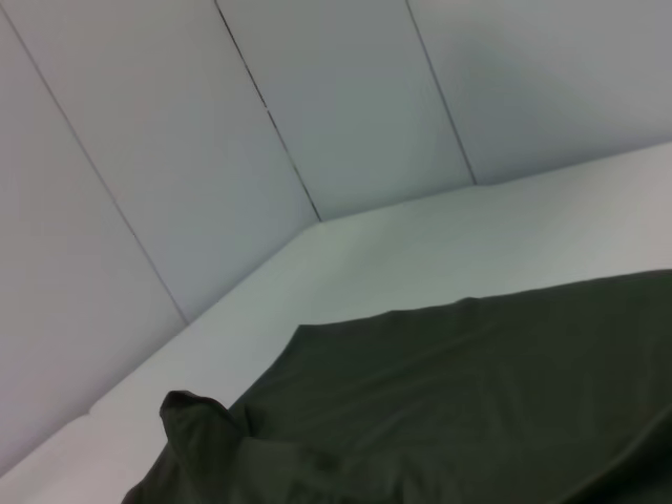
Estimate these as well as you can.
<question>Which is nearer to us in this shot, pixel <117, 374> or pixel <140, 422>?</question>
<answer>Between pixel <117, 374> and pixel <140, 422>, the one that comes first in depth is pixel <140, 422>.</answer>
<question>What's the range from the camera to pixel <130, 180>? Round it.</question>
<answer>Pixel <130, 180> has a depth from the camera of 104 cm.</answer>
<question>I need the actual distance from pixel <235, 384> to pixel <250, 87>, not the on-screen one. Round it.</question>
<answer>A string stretched from pixel <235, 384> to pixel <250, 87> would measure 66 cm.</answer>
